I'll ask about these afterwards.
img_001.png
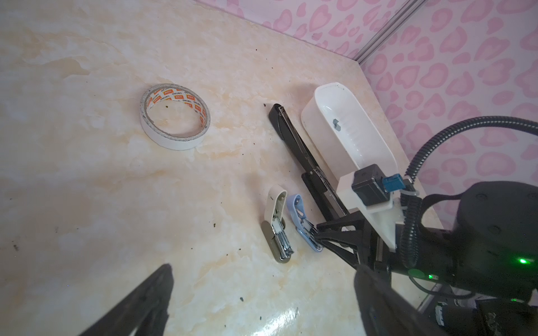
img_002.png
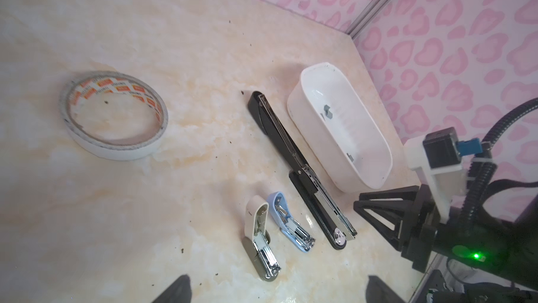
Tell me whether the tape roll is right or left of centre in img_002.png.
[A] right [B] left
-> B
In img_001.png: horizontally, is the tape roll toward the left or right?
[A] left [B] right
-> A
